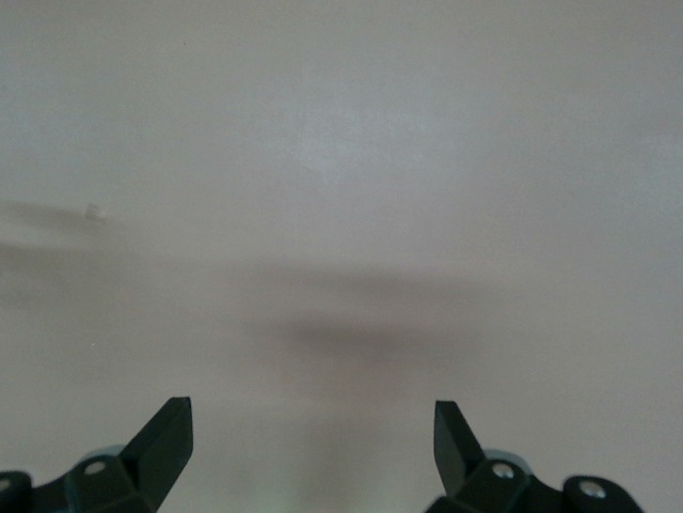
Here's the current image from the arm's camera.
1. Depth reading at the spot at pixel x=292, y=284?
~58.7 cm
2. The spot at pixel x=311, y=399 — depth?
~61.3 cm
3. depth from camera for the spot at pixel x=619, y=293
~57.5 cm
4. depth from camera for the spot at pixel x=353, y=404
~61.2 cm
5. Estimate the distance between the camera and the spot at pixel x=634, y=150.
~54.5 cm
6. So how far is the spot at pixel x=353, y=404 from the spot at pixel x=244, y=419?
~16.6 cm
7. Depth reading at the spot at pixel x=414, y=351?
~59.6 cm
